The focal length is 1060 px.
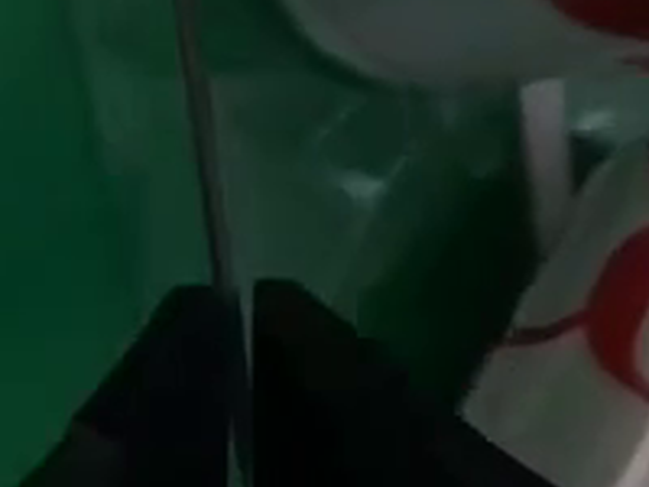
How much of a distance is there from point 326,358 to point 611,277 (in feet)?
0.30

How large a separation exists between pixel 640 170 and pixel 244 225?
2.57 inches

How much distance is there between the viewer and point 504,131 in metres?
0.21

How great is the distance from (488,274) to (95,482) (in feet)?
0.51

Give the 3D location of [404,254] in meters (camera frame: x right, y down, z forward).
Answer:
(0.014, 0.002, 0.206)

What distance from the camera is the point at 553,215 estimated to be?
20.9 centimetres

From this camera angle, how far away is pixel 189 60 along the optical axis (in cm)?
18.6

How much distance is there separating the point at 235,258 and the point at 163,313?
0.10 meters

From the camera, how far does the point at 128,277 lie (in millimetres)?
188

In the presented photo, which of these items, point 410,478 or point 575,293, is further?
point 575,293

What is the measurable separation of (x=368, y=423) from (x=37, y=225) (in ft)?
0.38

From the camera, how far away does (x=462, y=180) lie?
20.9 cm

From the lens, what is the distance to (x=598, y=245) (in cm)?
17.4

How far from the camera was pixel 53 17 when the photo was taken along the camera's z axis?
0.577ft

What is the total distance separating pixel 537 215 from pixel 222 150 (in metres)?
0.06

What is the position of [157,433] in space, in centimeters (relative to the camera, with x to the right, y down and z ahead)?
(-1.2, 1.3, 7.3)

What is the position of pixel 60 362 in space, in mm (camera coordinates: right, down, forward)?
(-47, 21, 184)

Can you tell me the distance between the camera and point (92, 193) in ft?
0.60

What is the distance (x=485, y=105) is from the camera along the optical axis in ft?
0.68
